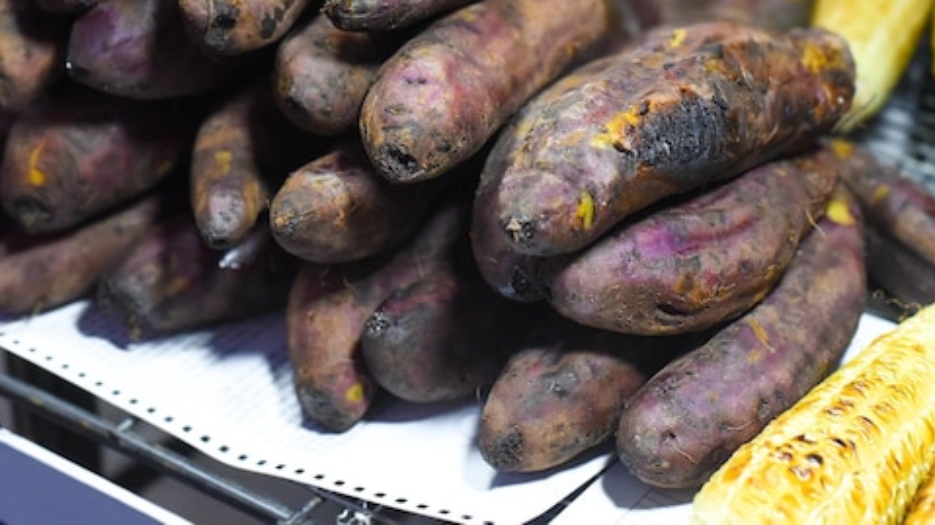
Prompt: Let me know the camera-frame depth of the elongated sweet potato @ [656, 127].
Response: About 0.725 m.

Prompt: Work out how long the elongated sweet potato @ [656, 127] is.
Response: About 0.148 m.

